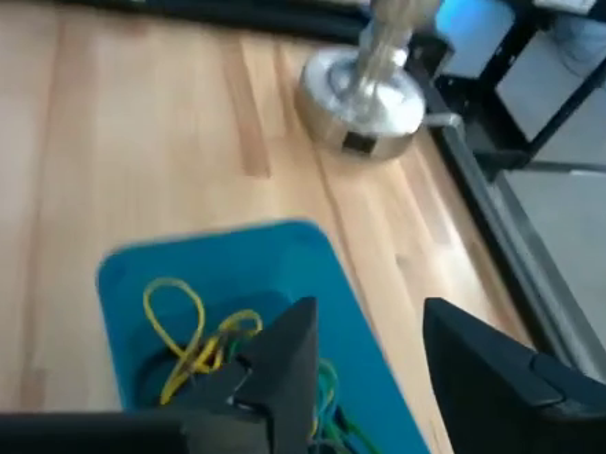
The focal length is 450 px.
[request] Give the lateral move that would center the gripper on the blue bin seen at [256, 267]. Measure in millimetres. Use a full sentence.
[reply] Lining my fingers up with the blue bin seen at [256, 267] takes a sideways move of 63 millimetres to the left.
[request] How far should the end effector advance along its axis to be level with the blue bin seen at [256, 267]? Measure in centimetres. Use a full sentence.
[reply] The along-axis distance from the fingertips to the blue bin seen at [256, 267] works out to 16.6 centimetres.
